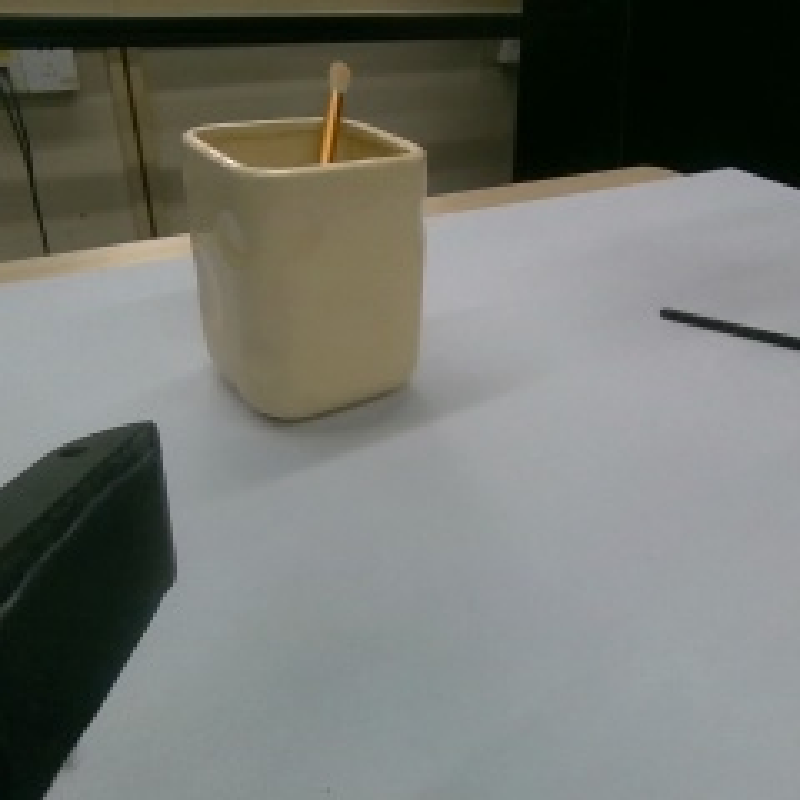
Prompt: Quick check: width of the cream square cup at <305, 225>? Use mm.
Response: Approximately 94 mm.

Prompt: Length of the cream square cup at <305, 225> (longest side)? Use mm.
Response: Approximately 136 mm.

